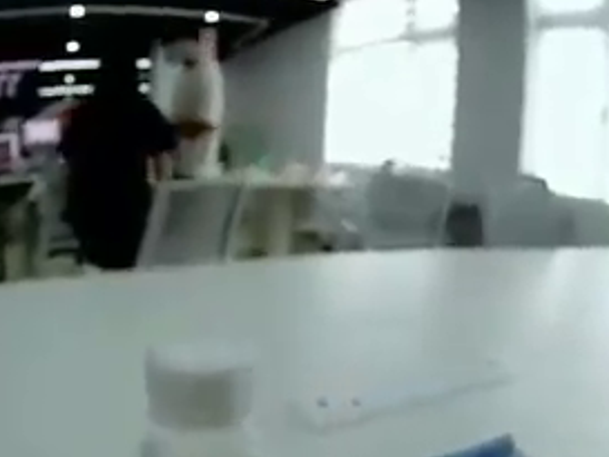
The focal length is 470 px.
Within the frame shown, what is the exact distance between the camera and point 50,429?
0.339m

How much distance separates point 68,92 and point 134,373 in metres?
5.779

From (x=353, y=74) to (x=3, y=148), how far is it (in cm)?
309.7

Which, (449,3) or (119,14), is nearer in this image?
(449,3)

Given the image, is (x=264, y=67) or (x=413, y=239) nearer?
(x=413, y=239)

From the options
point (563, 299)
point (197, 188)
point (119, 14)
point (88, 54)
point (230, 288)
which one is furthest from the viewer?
point (88, 54)

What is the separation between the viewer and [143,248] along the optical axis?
4.538ft

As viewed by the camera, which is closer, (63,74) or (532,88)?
(532,88)

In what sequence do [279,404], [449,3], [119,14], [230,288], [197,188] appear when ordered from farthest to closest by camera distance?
1. [119,14]
2. [449,3]
3. [197,188]
4. [230,288]
5. [279,404]

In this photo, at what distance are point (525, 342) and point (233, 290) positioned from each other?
462 millimetres

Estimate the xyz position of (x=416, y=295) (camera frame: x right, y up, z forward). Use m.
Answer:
(0.193, -0.111, 0.798)

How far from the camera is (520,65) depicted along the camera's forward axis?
8.936 feet

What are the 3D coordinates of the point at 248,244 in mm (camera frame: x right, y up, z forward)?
(-448, -121, 3820)

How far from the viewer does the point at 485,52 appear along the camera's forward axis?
9.752ft

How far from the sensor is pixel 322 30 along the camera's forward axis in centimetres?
478.5

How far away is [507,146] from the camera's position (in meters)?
2.870

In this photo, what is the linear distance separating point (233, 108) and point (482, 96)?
443.6 cm

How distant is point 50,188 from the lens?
2.623 meters

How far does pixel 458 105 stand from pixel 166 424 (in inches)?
136.14

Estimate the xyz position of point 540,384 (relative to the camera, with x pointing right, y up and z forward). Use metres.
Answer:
(0.279, -0.169, 0.481)

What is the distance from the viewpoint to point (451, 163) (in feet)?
10.910

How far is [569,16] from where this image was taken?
2.360 m

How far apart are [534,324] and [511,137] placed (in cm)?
248.0
